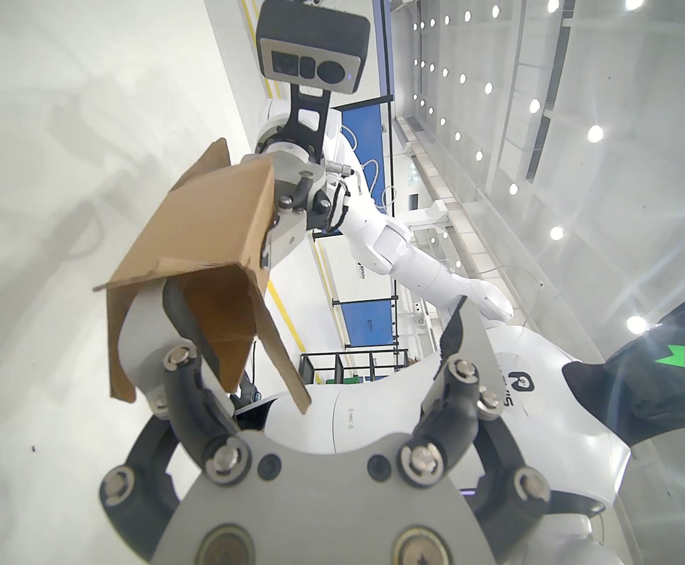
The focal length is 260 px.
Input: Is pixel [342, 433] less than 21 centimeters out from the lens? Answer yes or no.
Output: No
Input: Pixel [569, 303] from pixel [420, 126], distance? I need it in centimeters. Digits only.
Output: 527.1
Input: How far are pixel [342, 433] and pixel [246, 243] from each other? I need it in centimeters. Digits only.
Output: 48.7
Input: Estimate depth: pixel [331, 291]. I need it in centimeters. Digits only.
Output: 415.2
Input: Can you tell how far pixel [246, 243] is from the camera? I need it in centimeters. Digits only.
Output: 11.8
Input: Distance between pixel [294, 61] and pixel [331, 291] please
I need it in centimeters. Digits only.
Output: 400.5
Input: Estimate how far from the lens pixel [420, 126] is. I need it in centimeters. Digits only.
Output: 633.2
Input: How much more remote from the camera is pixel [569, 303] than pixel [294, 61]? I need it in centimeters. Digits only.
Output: 337.2
